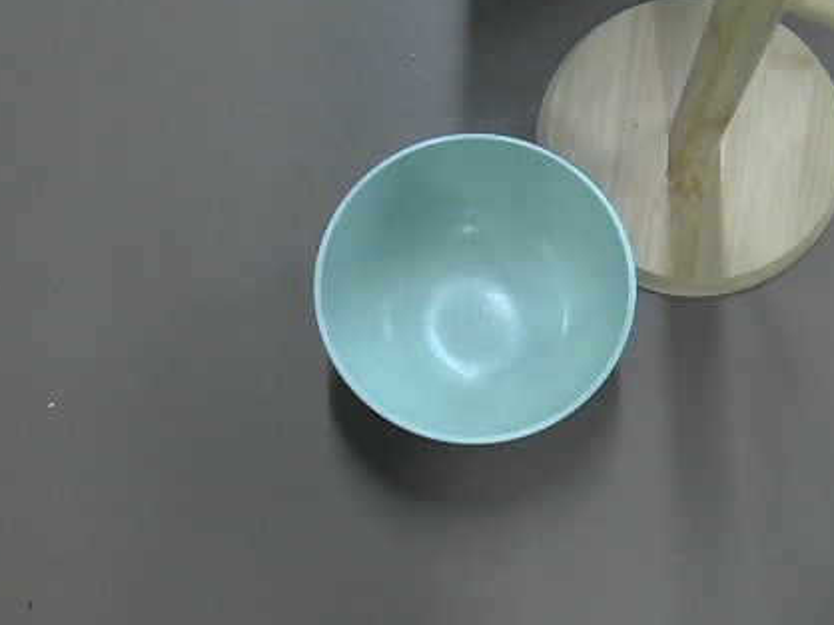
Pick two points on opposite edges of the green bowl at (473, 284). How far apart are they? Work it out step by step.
Physical span ≈ 13.4 cm
Edge pixels: (314, 290), (635, 290)
Span in the image = 635 − 314 = 321 px
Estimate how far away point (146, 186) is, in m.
0.453
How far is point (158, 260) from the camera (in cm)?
44.7
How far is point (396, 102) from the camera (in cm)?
46.0
